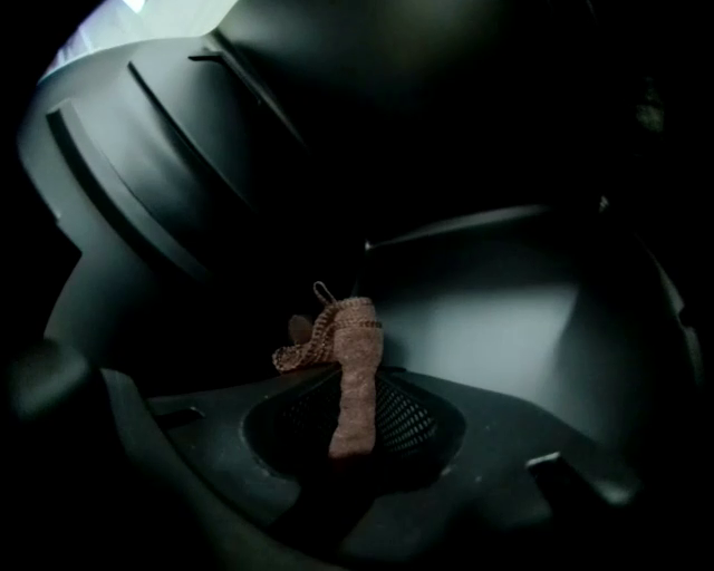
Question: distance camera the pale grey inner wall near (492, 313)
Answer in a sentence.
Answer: From where the picture was taken, the pale grey inner wall near (492, 313) is about 9.4 cm away.

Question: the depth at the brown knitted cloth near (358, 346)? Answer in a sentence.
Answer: The range from the camera to the brown knitted cloth near (358, 346) is 9.8 cm.

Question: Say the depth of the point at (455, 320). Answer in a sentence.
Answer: The point at (455, 320) has a depth from the camera of 10.6 cm.

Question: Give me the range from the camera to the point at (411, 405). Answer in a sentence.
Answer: Looking through the camera, the point at (411, 405) is about 6.2 cm away.

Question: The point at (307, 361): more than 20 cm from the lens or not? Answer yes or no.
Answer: no

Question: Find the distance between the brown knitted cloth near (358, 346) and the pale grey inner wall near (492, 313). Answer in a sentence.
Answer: Measured point to point, the brown knitted cloth near (358, 346) and the pale grey inner wall near (492, 313) are 9.1 cm apart.

